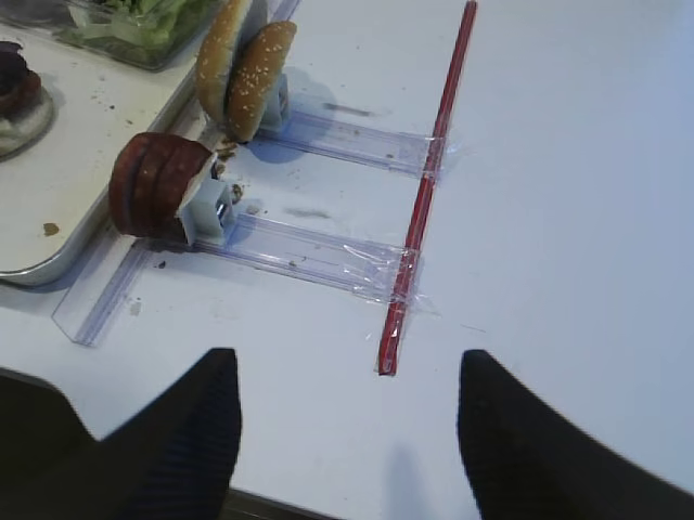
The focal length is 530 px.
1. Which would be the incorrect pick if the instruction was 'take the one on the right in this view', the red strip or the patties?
the patties
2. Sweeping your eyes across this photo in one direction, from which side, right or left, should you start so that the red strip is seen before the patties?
right
